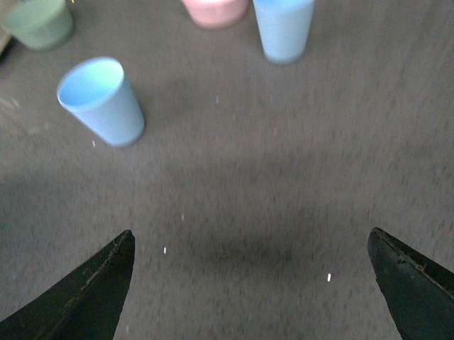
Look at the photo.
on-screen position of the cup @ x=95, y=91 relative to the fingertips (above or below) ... Above
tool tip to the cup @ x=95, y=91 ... 32.7 centimeters
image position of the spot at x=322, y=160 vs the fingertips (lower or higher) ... Higher
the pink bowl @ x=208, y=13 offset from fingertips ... Left: 3.8 centimeters / up: 6.6 centimeters / forward: 42.5 centimeters
